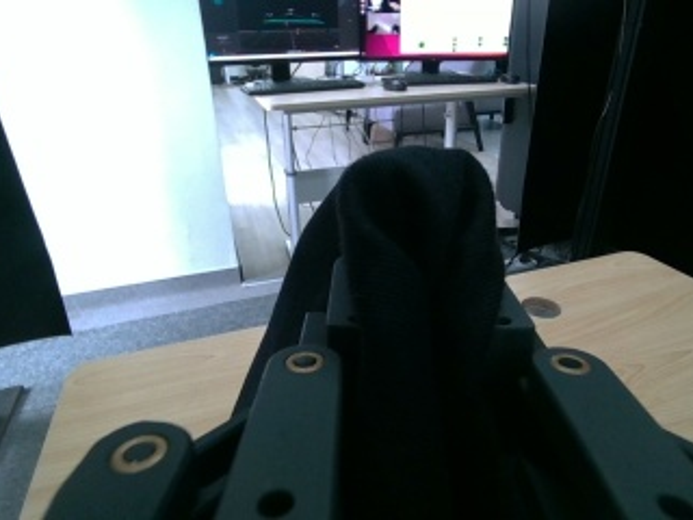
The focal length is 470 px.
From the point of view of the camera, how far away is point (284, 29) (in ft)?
5.888

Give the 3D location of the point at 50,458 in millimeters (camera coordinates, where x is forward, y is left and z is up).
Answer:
(414, 254, -170)

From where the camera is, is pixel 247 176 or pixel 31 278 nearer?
pixel 31 278

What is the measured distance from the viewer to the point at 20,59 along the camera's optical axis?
1.464 meters

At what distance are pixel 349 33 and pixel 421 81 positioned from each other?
0.364m

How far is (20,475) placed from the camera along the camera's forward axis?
1175 mm

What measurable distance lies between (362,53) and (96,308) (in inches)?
58.04

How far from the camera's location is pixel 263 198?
292.9 centimetres

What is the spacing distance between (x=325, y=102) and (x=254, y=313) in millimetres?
811

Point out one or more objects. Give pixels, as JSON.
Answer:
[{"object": "cloth", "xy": [416, 282]}]

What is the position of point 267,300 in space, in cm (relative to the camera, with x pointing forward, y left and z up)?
(187.9, 30.9, -15.8)

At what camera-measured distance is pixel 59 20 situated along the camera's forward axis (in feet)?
4.774

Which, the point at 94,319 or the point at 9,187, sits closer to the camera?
the point at 9,187

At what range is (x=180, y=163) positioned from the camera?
174.4 cm

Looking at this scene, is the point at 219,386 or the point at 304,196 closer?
the point at 219,386

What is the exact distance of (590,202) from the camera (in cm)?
167.4

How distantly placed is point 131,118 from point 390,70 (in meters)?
1.101

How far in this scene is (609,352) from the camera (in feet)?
1.662
